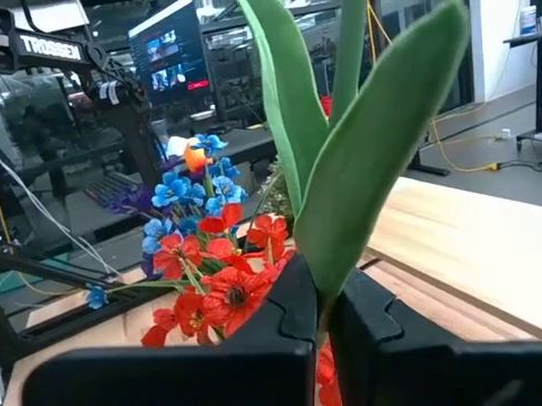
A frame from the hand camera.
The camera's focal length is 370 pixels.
which one closer to camera, the spot at x=208, y=190 or the spot at x=176, y=49?
Answer: the spot at x=208, y=190
The spot at x=79, y=133 — depth? A rough figure will do.
Answer: 3.3 m
So how far away from us is the spot at x=27, y=192 in this picture? A rough figure will do.
Answer: 3.3 m
the depth at the spot at x=482, y=60? A rough figure will do.
Answer: 4.9 m
How far does the spot at x=79, y=133 sit from the spot at x=46, y=116? A rough figure will do.
Answer: 0.3 m
What depth would a depth sensor at the camera report for the spot at x=46, y=116? A rough figure will do.
Answer: 3.2 m
What's the depth of the spot at x=213, y=131 in this frame? A rough figure will do.
Answer: 1.7 m
